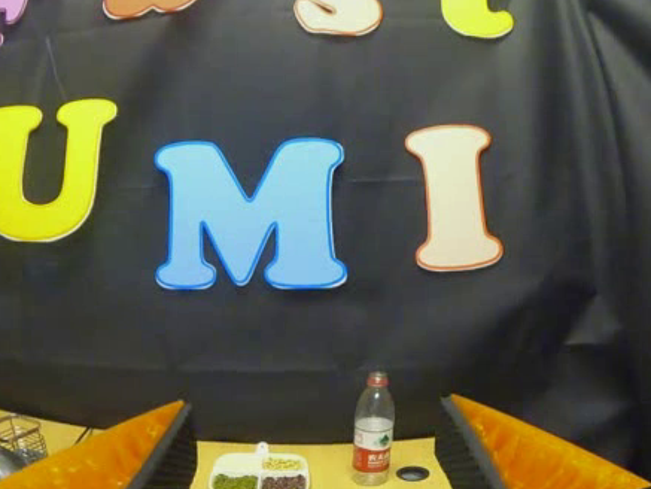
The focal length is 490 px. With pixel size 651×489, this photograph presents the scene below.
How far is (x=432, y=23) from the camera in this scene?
0.877 meters

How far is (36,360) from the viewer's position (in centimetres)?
82.2

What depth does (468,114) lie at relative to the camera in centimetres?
86.0

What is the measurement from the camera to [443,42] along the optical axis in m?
0.873

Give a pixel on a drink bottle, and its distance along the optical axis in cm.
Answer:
(373,428), 67.1 cm

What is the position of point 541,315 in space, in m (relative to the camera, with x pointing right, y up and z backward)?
(0.408, -0.157, -0.831)

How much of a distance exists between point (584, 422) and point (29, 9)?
1599mm

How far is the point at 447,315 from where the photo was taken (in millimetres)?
840

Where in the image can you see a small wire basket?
[12,437]

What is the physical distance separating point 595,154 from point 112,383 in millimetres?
1052

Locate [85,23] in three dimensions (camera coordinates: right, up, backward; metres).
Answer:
(-0.533, 0.548, -0.855)

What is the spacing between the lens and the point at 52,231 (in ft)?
2.676

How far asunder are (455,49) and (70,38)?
83.3 cm

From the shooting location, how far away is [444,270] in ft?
2.767

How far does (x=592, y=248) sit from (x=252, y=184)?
2.136ft

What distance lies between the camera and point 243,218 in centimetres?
83.9
